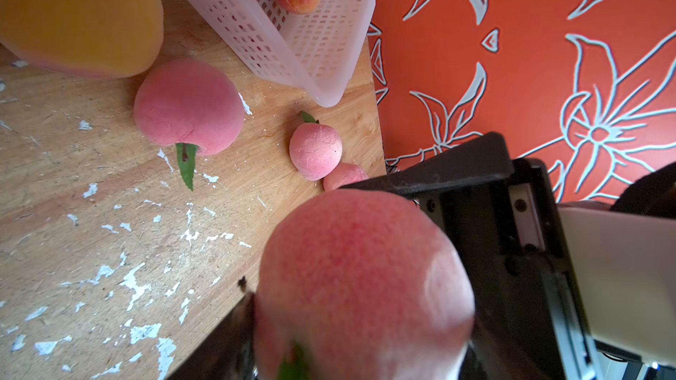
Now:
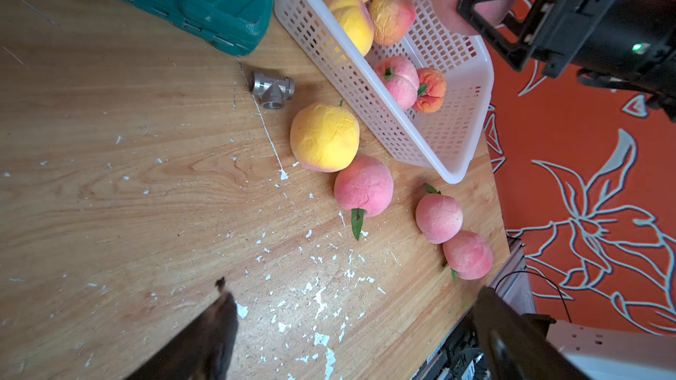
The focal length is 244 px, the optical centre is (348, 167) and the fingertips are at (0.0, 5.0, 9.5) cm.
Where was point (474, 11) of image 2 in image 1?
out of view
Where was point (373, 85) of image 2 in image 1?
out of view
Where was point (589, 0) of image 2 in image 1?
out of view
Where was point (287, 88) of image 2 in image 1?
out of view
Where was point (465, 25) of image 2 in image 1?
out of view
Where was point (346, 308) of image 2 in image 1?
[188, 280]
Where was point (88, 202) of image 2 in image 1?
out of view
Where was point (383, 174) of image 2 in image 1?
[220, 90]
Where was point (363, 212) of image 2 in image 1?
[193, 149]
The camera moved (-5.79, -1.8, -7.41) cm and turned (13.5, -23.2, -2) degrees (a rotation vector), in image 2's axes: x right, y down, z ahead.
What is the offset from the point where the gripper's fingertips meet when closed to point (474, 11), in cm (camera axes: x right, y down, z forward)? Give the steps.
Match in image 1: out of view, so can't triangulate
Depth by eye: about 22.5 cm
Right of the camera: about 11.7 cm
Down from the camera: about -13.5 cm
Offset = (right, down, depth) - fingertips = (11.7, -13.5, 22.5) - (0.0, 5.0, 9.5) = (11.7, -18.5, 13.0) cm
Between the fingers? no
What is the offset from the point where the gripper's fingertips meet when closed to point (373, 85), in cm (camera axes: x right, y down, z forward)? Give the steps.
Match in image 1: out of view, so can't triangulate
Depth by eye: about 25.4 cm
Right of the camera: about 2.6 cm
Down from the camera: about -7.9 cm
Offset = (right, down, depth) - fingertips = (2.6, -7.9, 25.4) - (0.0, 5.0, 9.5) = (2.6, -12.9, 15.9) cm
Between the fingers? no
